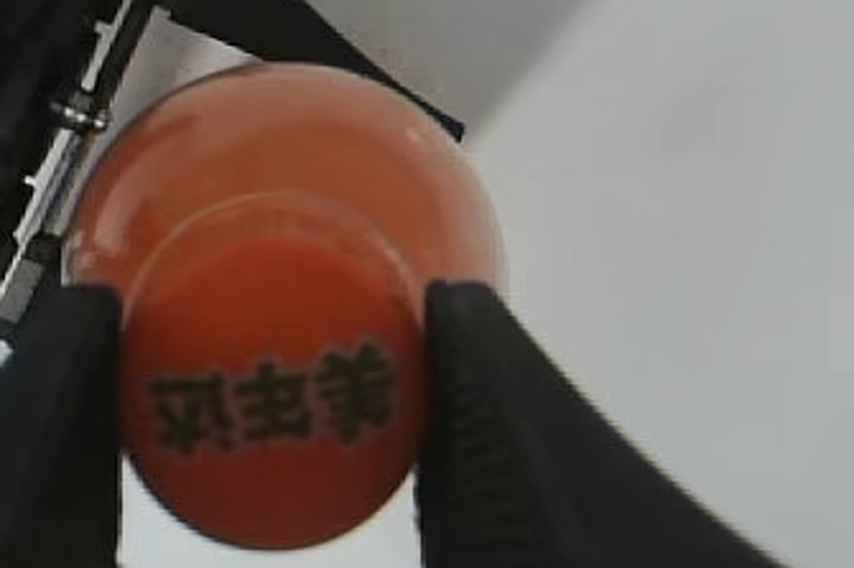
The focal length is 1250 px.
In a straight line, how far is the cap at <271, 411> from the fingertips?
Estimated at 0.8 centimetres.
